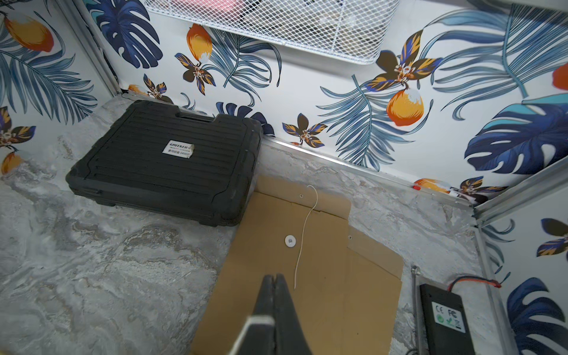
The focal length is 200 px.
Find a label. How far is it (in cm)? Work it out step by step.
Pixel: (176, 148)
Opposite edges: (166, 146), (193, 152)
Apparent size = √((193 − 166)² + (152 − 146)²) = 28 px
Real size ≈ 6.6 cm
Depth = focal length × real size ÷ apparent size = 200 × 6.6 ÷ 28 = 47.1 cm
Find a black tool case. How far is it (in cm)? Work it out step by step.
Pixel: (127, 173)
Opposite edges: (93, 145), (252, 176)
Apparent size = √((252 − 93)² + (176 − 145)²) = 162 px
Real size ≈ 36.5 cm
Depth = focal length × real size ÷ apparent size = 200 × 36.5 ÷ 162 = 45.1 cm
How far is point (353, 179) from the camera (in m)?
0.563
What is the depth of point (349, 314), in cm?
36.9
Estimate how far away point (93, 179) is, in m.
0.401
